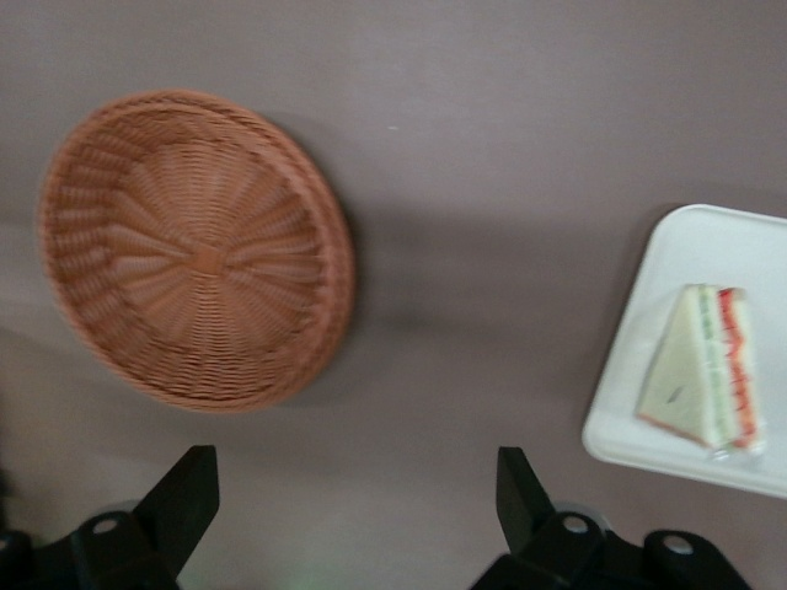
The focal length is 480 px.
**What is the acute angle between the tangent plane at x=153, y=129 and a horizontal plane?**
~56 deg

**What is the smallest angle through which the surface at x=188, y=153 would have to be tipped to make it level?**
~7 deg

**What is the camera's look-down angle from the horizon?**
~71 deg

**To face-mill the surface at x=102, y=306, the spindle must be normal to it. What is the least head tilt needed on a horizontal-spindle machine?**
~36 deg

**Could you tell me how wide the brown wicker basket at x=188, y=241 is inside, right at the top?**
~27.5 cm

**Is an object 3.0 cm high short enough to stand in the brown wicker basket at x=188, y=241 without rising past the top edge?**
yes

